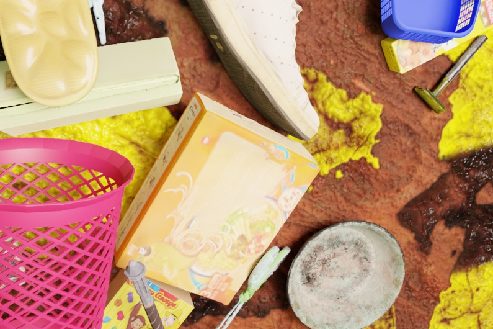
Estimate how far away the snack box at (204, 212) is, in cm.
62.5
